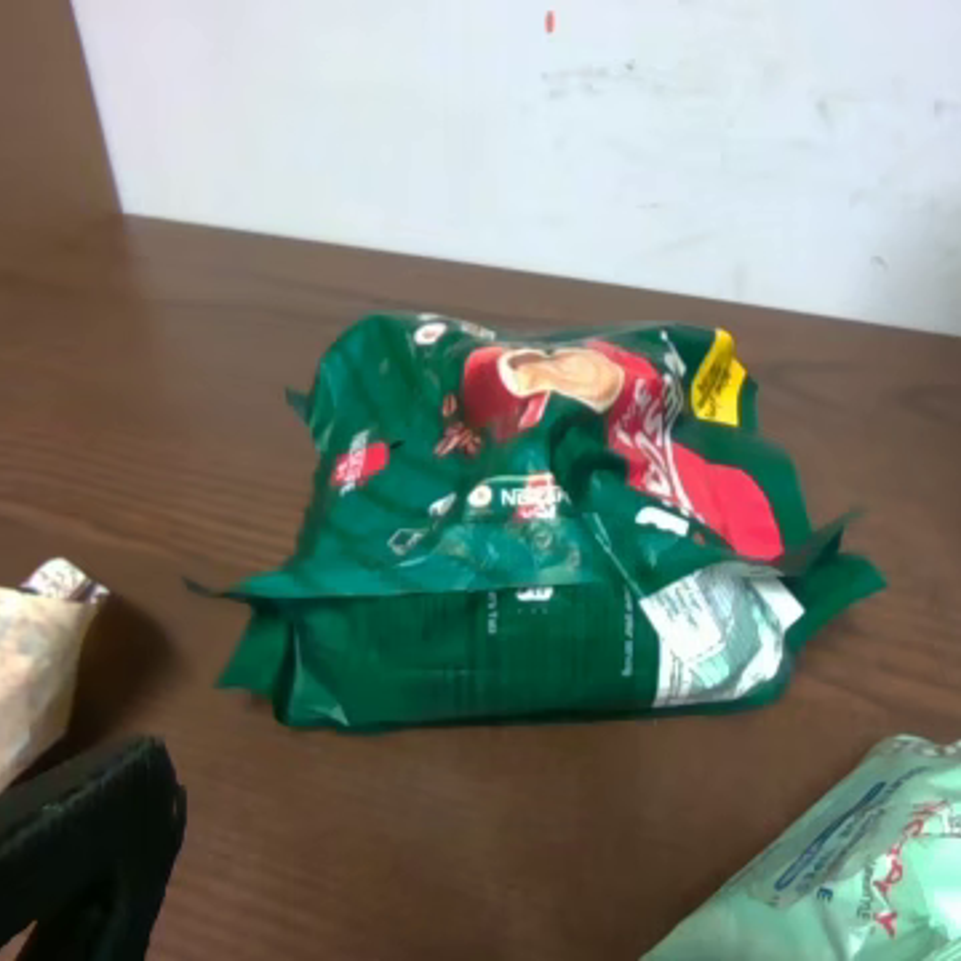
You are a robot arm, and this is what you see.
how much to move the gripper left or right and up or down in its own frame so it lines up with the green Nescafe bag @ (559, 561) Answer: 1.2 cm to the left, 7.1 cm down
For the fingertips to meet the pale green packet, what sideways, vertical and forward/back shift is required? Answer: 8.8 cm to the right, 10.1 cm down, 8.4 cm forward
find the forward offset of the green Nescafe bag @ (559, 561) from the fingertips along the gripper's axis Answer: about 16.5 cm
